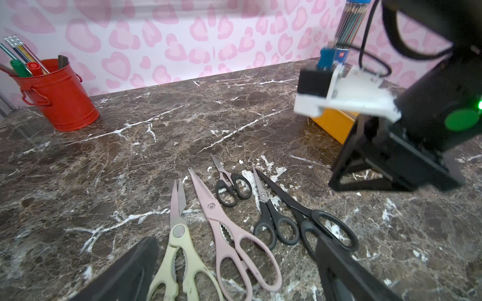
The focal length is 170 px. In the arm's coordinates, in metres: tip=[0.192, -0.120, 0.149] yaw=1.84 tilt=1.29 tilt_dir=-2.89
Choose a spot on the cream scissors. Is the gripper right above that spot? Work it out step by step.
Cream scissors: at (179, 235)
Spot straight below the gripper: (228, 295)
Error right in the picture ≈ -0.067 m
Error up in the picture ≈ 0.056 m
Picture right, in the arm's axes = (cos(yaw), sin(yaw)) = (cos(1.84), sin(1.84)) = (-0.266, 0.964)
Picture up, in the arm's axes = (-sin(yaw), cos(yaw)) = (-0.964, -0.266)
Move = error right × picture right + error up × picture up = -0.067 × (-0.266, 0.964) + 0.056 × (-0.964, -0.266) = (-0.036, -0.079) m
Goal = tip + move = (0.192, -0.120) + (-0.036, -0.079) = (0.156, -0.199) m
Distance to move = √((-0.036)² + (-0.079)²) = 0.087 m
Lined up (within 0.02 m)? 0.087 ≥ 0.02, so no
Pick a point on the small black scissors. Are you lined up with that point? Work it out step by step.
Small black scissors: at (226, 185)
Spot straight below the gripper: (228, 295)
Error right in the picture ≈ -0.008 m
Error up in the picture ≈ 0.135 m
Picture right, in the arm's axes = (cos(yaw), sin(yaw)) = (cos(1.84), sin(1.84)) = (-0.266, 0.964)
Picture up, in the arm's axes = (-sin(yaw), cos(yaw)) = (-0.964, -0.266)
Move = error right × picture right + error up × picture up = -0.008 × (-0.266, 0.964) + 0.135 × (-0.964, -0.266) = (-0.128, -0.044) m
Goal = tip + move = (0.192, -0.120) + (-0.128, -0.044) = (0.064, -0.164) m
Distance to move = √((-0.128)² + (-0.044)²) = 0.135 m
Lined up (within 0.02 m)? 0.135 ≥ 0.02, so no
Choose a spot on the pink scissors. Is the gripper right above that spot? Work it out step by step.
Pink scissors: at (218, 218)
Spot straight below the gripper: (228, 295)
Error right in the picture ≈ -0.018 m
Error up in the picture ≈ 0.079 m
Picture right, in the arm's axes = (cos(yaw), sin(yaw)) = (cos(1.84), sin(1.84)) = (-0.266, 0.964)
Picture up, in the arm's axes = (-sin(yaw), cos(yaw)) = (-0.964, -0.266)
Move = error right × picture right + error up × picture up = -0.018 × (-0.266, 0.964) + 0.079 × (-0.964, -0.266) = (-0.071, -0.038) m
Goal = tip + move = (0.192, -0.120) + (-0.071, -0.038) = (0.121, -0.158) m
Distance to move = √((-0.071)² + (-0.038)²) = 0.081 m
Lined up (within 0.02 m)? 0.081 ≥ 0.02, so no
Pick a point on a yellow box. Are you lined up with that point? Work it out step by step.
Yellow box: at (335, 121)
Spot straight below the gripper: (228, 295)
Error right in the picture ≈ 0.214 m
Error up in the picture ≈ 0.260 m
Picture right, in the arm's axes = (cos(yaw), sin(yaw)) = (cos(1.84), sin(1.84)) = (-0.266, 0.964)
Picture up, in the arm's axes = (-sin(yaw), cos(yaw)) = (-0.964, -0.266)
Move = error right × picture right + error up × picture up = 0.214 × (-0.266, 0.964) + 0.260 × (-0.964, -0.266) = (-0.308, 0.137) m
Goal = tip + move = (0.192, -0.120) + (-0.308, 0.137) = (-0.116, 0.017) m
Distance to move = √((-0.308)² + 0.137²) = 0.337 m
Lined up (within 0.02 m)? 0.337 ≥ 0.02, so no
